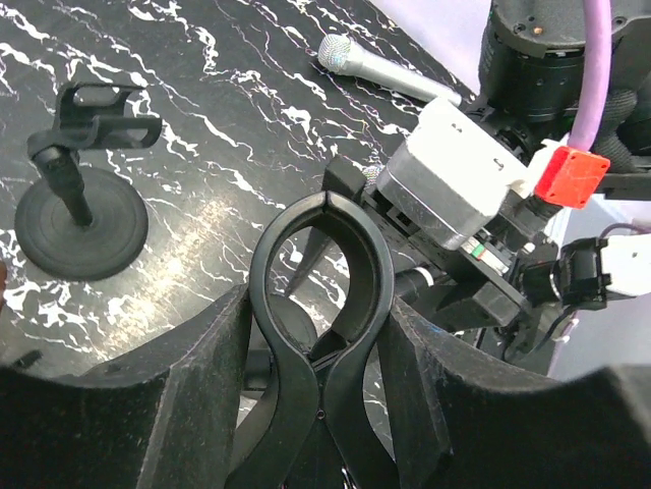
* **pixel (603,73) or pixel (420,437) farther away:** pixel (603,73)
* **farther target (pixel (101,330), pixel (227,380)):** pixel (101,330)
* **pixel (420,437) to pixel (353,454) dist (centimeters):** 4.1
* **pixel (496,121) z distance from camera (centimeters):** 20.9
* **pixel (353,454) distance from lens (centimeters):** 11.5
* **camera range to pixel (176,294) (centimeters):** 41.5
